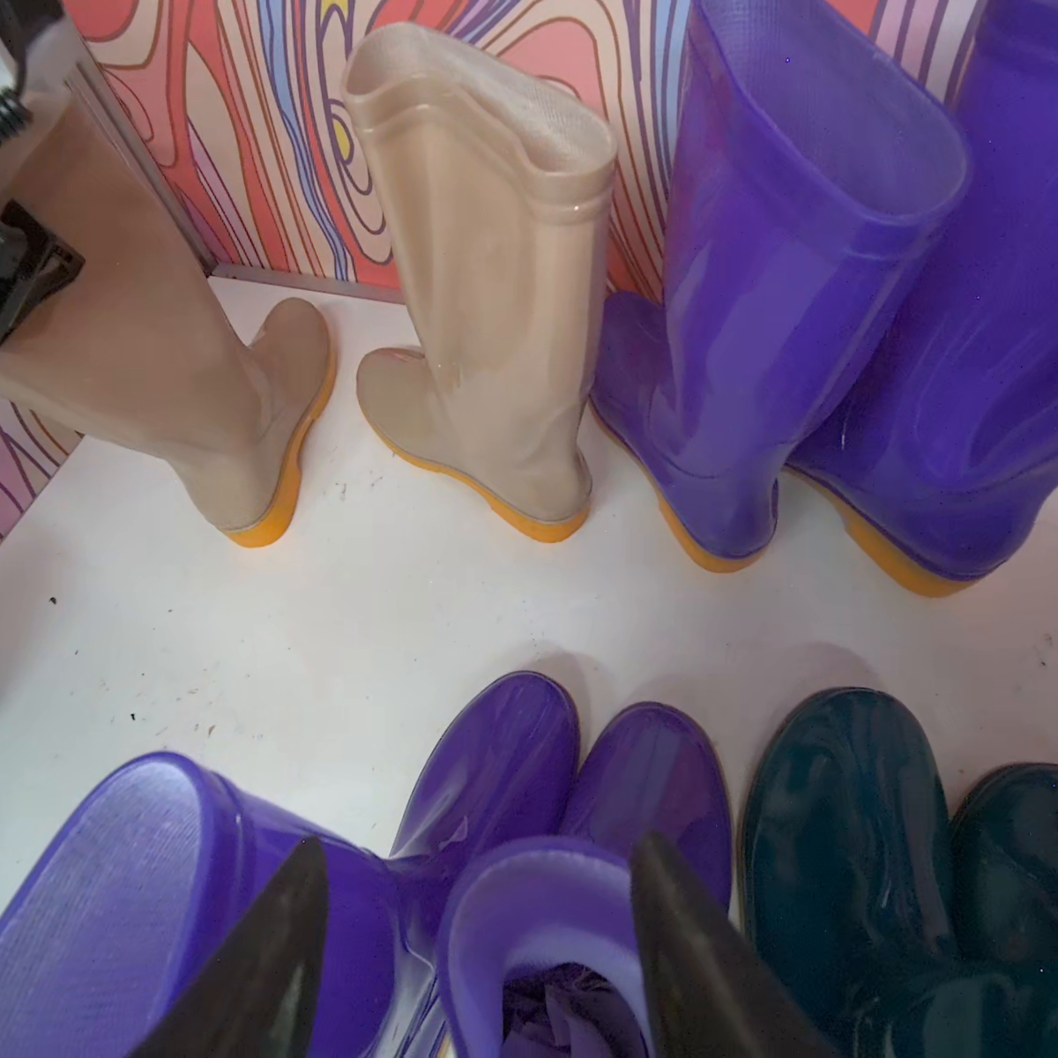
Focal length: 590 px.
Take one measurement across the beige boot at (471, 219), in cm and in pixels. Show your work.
True span ≈ 25.7 cm
Endpoints: (453, 475), (484, 55)
Span in the image = √((484 - 453)² + (475 - 55)²) = 421 px
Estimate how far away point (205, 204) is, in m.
0.668
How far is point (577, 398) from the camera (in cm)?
31.7
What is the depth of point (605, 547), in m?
0.438
